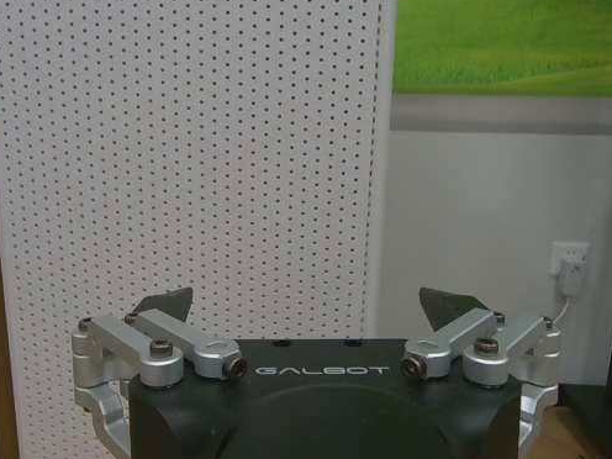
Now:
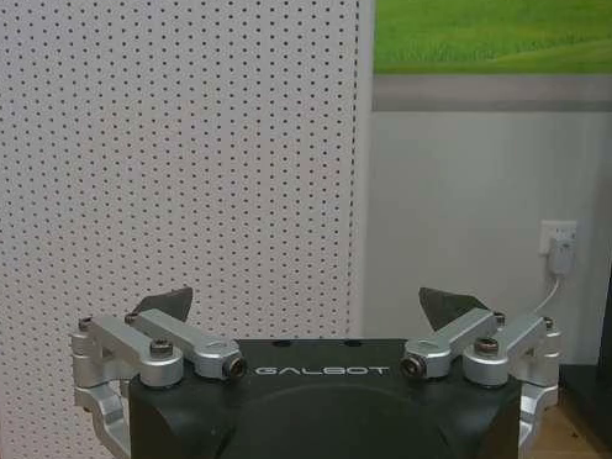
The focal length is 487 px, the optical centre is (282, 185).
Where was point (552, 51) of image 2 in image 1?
[567, 74]
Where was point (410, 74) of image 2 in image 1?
[425, 95]
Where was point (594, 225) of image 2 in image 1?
[605, 247]
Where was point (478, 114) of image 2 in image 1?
[491, 135]
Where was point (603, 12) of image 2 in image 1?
out of view
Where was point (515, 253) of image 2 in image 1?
[525, 273]
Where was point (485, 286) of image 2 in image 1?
[495, 305]
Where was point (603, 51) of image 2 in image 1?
out of view
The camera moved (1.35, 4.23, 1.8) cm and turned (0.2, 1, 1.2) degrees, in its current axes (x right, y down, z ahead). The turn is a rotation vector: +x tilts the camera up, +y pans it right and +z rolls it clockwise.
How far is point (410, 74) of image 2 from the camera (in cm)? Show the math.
In image 1: (425, 95)
Lens distortion: small
With the camera's turn undone = (425, 95) rotated by (-0.2, -1, -1.2) degrees = (414, 94)
Parallax in y = 94 - 74 = 20 px
Pixels from centre = 94 - 185 = -91 px
Depth = (focal length * move down - pixels from centre * move ahead) / parallax = (487 * 4.23 - (-91) * 1.8) / 20 = (2060.01 - (-163.8)) / 20 = 2223.81 / 20 = 111.2 cm
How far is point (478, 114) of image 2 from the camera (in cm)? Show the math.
In image 1: (491, 135)
Lens distortion: small
With the camera's turn undone = (491, 135) rotated by (-0.2, -1, -1.2) degrees = (480, 133)
Parallax in y = 133 - 114 = 19 px
Pixels from centre = 133 - 185 = -52 px
Depth = (focal length * move down - pixels from centre * move ahead) / parallax = (487 * 4.23 - (-52) * 1.8) / 19 = (2060.01 - (-93.6)) / 19 = 2153.61 / 19 = 113.3 cm
